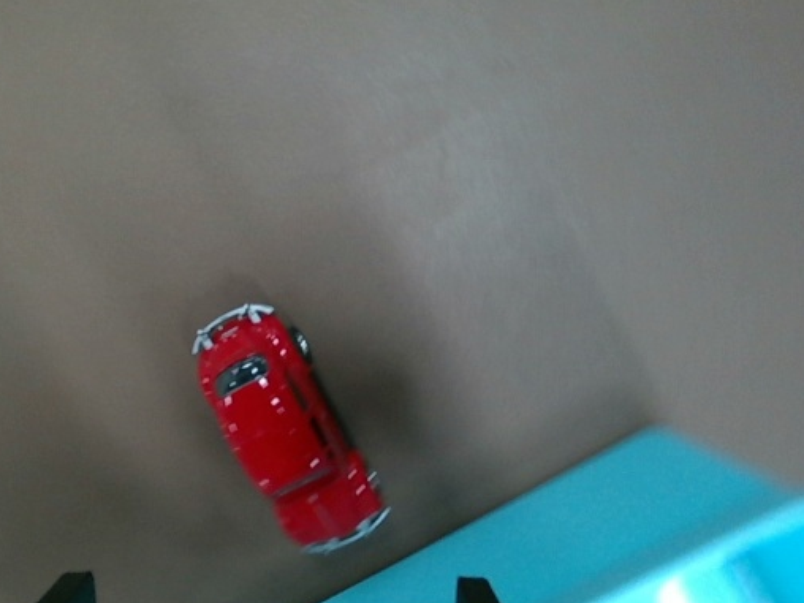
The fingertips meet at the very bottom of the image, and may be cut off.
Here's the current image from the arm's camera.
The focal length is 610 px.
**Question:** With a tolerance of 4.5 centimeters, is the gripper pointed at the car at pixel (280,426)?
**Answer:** Yes

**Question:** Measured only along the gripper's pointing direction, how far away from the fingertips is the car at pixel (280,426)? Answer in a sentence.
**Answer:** Looking down the gripper's axis, the fingertips are behind the car at pixel (280,426) by 3.4 inches.

